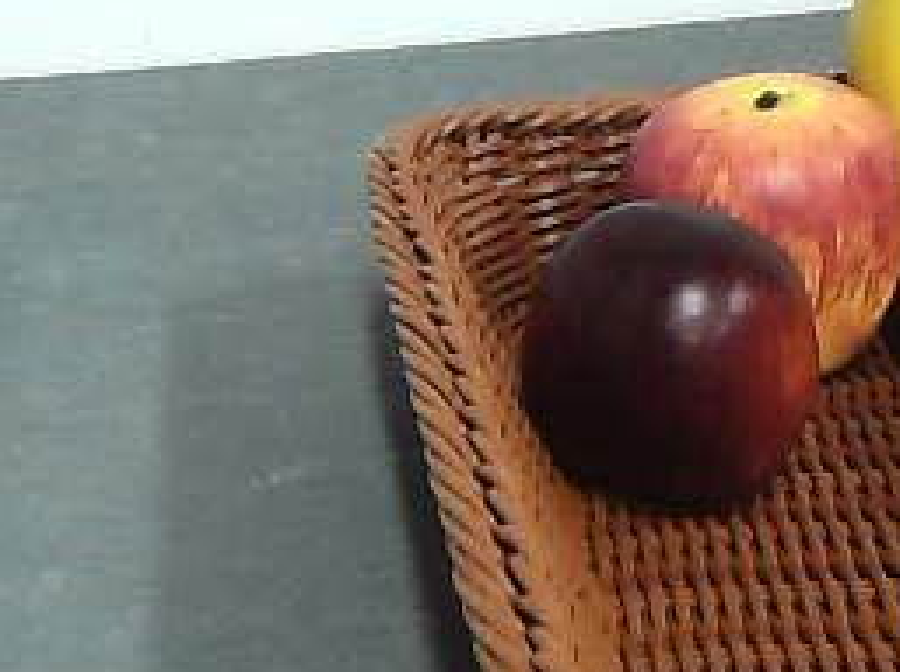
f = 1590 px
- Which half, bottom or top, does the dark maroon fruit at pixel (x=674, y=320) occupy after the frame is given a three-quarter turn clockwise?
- top
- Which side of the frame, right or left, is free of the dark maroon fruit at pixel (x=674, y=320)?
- left
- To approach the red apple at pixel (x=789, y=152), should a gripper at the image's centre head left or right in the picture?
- right
